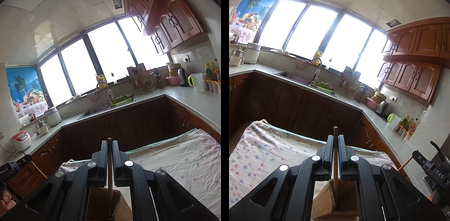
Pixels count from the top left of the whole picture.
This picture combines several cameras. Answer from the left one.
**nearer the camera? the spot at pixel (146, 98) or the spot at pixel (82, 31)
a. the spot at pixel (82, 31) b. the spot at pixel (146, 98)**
b

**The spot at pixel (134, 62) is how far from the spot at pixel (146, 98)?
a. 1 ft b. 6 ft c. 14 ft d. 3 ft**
d

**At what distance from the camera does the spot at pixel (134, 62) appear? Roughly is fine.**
6 ft

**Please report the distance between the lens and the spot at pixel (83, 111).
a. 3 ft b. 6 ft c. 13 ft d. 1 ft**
b

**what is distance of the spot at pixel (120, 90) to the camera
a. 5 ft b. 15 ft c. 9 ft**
a

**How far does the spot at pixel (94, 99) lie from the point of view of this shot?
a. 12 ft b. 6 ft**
b

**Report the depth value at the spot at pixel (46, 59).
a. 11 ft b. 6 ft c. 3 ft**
b

